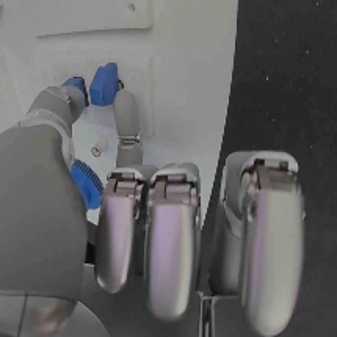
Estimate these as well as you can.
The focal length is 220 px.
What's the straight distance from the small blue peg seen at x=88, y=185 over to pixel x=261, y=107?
0.180 meters
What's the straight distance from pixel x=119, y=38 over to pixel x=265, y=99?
0.104 meters
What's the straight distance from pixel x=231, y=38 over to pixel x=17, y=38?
0.193 meters
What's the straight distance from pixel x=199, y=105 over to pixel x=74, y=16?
0.103 meters
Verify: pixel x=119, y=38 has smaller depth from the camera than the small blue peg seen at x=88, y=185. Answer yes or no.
Yes
